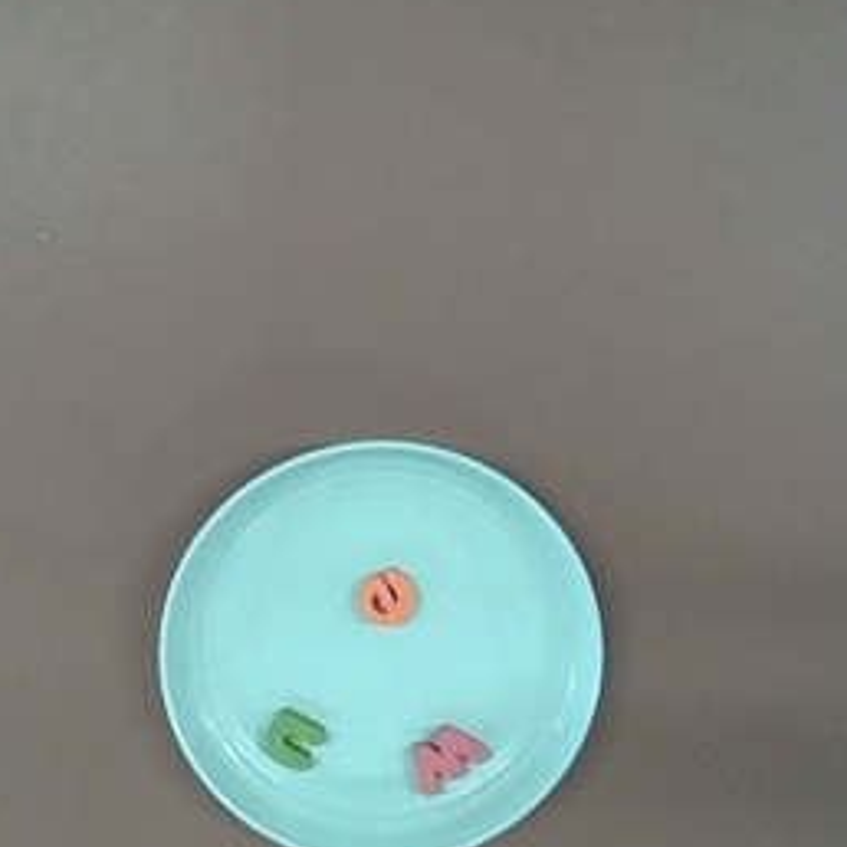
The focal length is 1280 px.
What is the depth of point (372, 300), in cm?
56.6
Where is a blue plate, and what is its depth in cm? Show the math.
Location: (267, 635)
Endpoints: (162, 654), (602, 654)
Span in the image = 602 - 162 = 440 px
Real span ≈ 19.8 cm
Distance = focal length * real span / span in the image = 1280 * 19.8 / 440 = 57.6 cm
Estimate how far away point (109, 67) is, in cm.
55.1
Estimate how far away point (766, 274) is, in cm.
56.0
